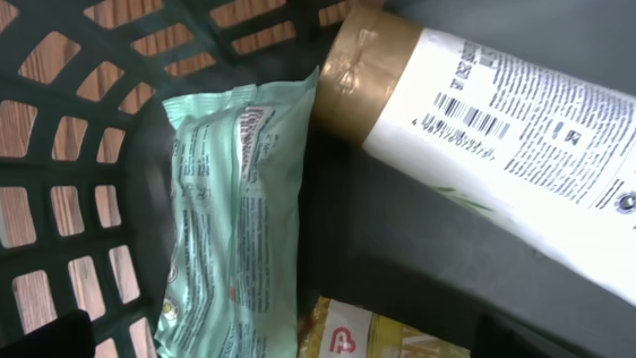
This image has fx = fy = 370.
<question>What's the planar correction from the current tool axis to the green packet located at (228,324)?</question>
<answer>1.9 cm left, then 3.7 cm down</answer>
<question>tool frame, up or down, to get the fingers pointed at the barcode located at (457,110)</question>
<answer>up</answer>
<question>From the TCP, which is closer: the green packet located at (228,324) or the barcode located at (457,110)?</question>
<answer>the green packet</answer>
